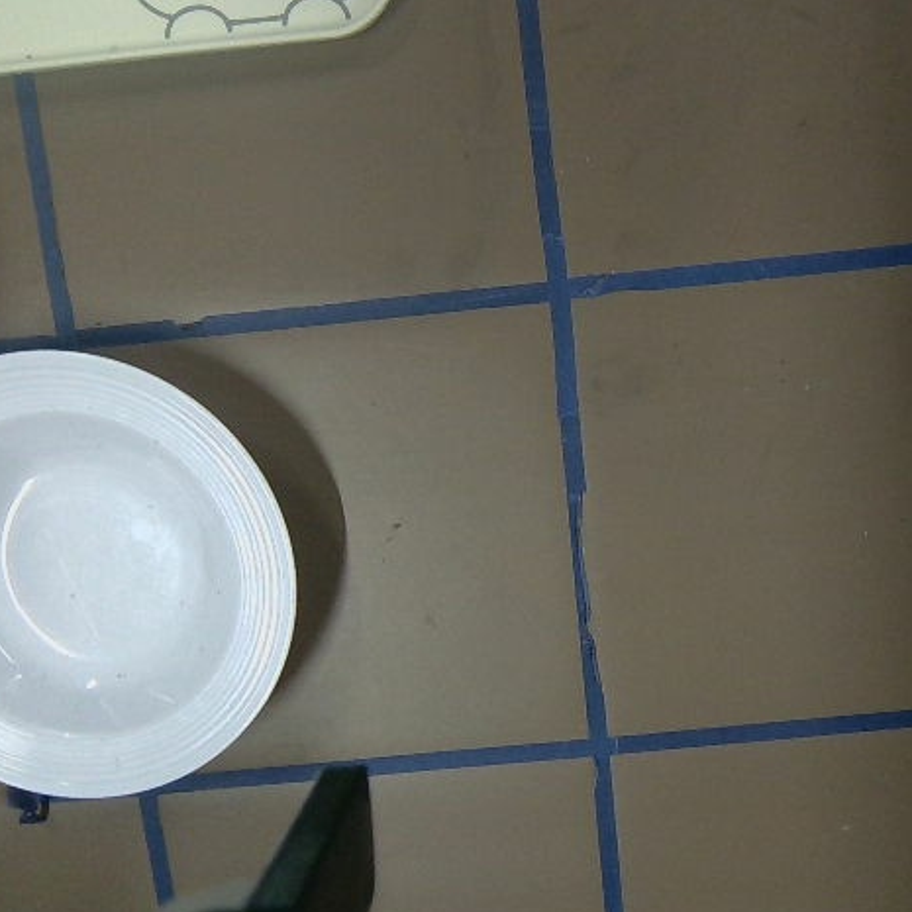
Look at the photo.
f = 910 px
**Tool tip moves 10cm along its heading. Still short of the plate at (x=120, y=571) afterwards? True or false?**
true

**The gripper must shift which way to line up with the plate at (x=120, y=571), left or right?**
left

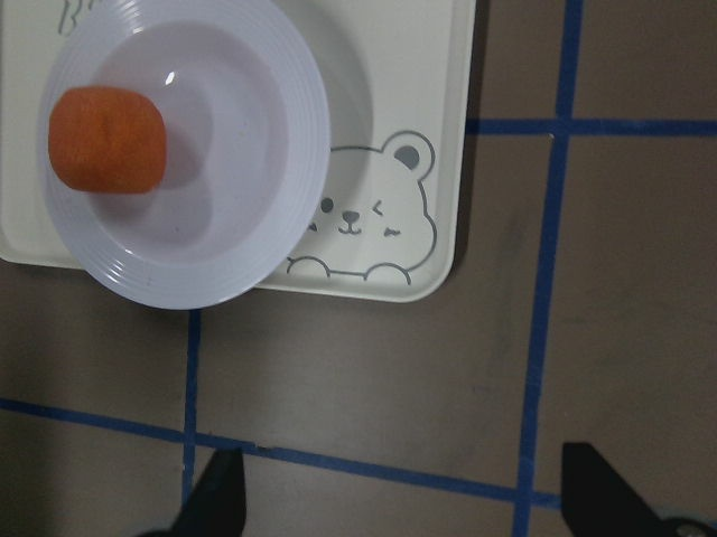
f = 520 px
**Tool tip moves 38cm along its heading. Still short of the plate at (x=227, y=69) afterwards? True or false?**
false

**The gripper must shift which way to line up with the plate at (x=227, y=69), left or right?**
left

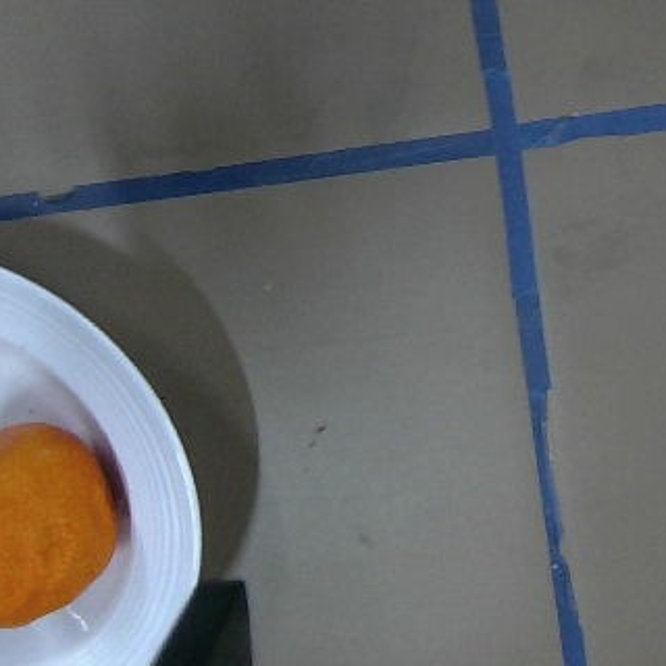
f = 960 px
**Tool tip moves 30cm along its heading. Still short of the orange at (x=11, y=521) afterwards? True or false?**
false

**The gripper must shift which way to line up with the orange at (x=11, y=521), left or right?**
left

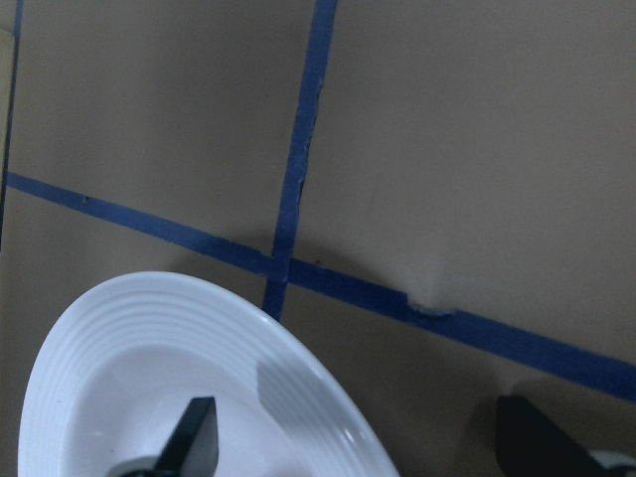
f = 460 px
**Tool tip moves 7cm along its heading. Still short of the plate at (x=149, y=342) afterwards? True or false?**
false

**The gripper must shift which way to line up with the plate at (x=149, y=342), left or right?**
left

